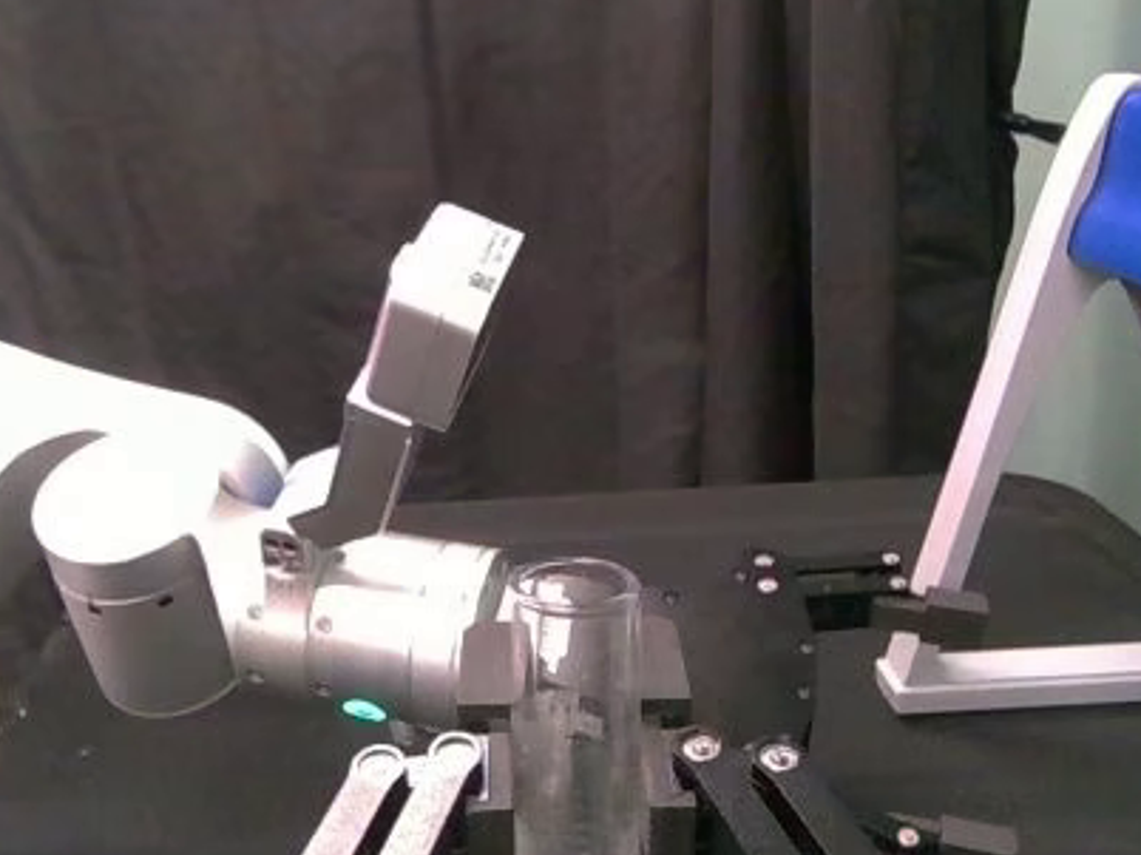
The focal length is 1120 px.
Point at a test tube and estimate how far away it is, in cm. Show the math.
Pixel: (577, 720)
Opposite edges: (511, 721), (639, 718)
Apparent span = √((639 − 511)² + (721 − 718)²) = 128 px
Real span ≈ 1.7 cm
Distance from the camera = focal length × real span / apparent span = 1120 × 1.7 / 128 = 14.9 cm
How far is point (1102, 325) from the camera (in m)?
1.197
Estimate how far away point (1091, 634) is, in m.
0.544
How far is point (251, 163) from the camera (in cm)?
119.6
